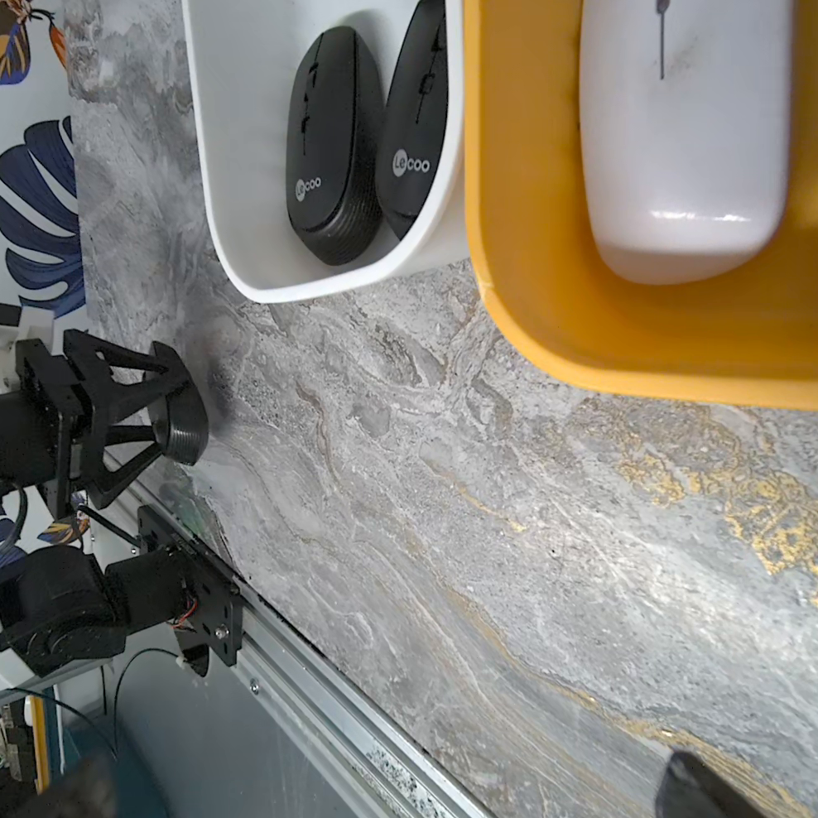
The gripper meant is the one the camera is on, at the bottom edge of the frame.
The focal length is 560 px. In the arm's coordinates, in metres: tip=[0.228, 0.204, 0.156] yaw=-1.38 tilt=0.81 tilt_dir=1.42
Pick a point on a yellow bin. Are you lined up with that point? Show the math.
Yellow bin: at (760, 334)
Where the gripper would land if lowered vertically: (690, 555)
Gap right in the image ~ 0.015 m
Gap up in the image ~ 0.072 m
Image right, in the arm's axes = (cos(yaw), sin(yaw)) = (cos(-1.38), sin(-1.38)) = (0.190, -0.982)
Image up, in the arm's axes = (-sin(yaw), cos(yaw)) = (0.982, 0.190)
Move = gap right * image right + gap up * image up = 0.015 * (0.190, -0.982) + 0.072 * (0.982, 0.190) = (0.074, -0.001) m
Goal = tip + move = (0.228, 0.204) + (0.074, -0.001) = (0.302, 0.203) m
Distance to move = sqrt(0.074**2 + (-0.001)**2) = 0.074 m
Lined up (within 0.02 m)? 0.074 >= 0.02, so no
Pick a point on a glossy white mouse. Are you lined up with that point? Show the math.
Glossy white mouse: at (689, 49)
Where the gripper would land if lowered vertically: (690, 555)
Gap right in the image ~ -0.004 m
Gap up in the image ~ 0.140 m
Image right, in the arm's axes = (cos(yaw), sin(yaw)) = (cos(-1.38), sin(-1.38)) = (0.190, -0.982)
Image up, in the arm's axes = (-sin(yaw), cos(yaw)) = (0.982, 0.190)
Move = gap right * image right + gap up * image up = -0.004 * (0.190, -0.982) + 0.140 * (0.982, 0.190) = (0.137, 0.031) m
Goal = tip + move = (0.228, 0.204) + (0.137, 0.031) = (0.365, 0.235) m
Distance to move = sqrt(0.137**2 + 0.031**2) = 0.140 m
Lined up (within 0.02 m)? 0.140 >= 0.02, so no
